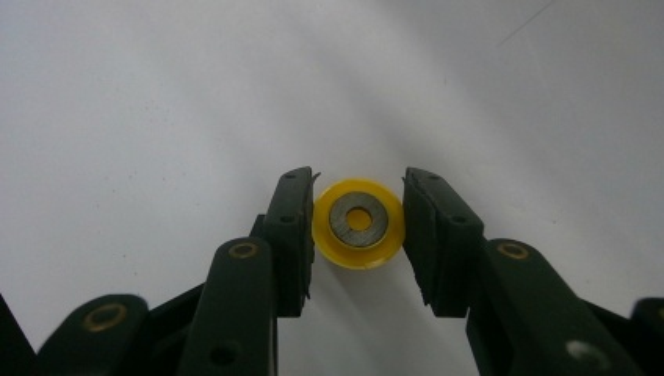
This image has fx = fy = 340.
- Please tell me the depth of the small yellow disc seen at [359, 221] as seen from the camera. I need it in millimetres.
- 90 mm
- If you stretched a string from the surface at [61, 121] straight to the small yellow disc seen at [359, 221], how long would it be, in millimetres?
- 131 mm
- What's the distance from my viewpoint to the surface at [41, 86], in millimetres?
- 141 mm
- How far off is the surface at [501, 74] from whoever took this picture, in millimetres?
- 143 mm
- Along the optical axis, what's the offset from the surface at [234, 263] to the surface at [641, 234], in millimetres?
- 62 mm
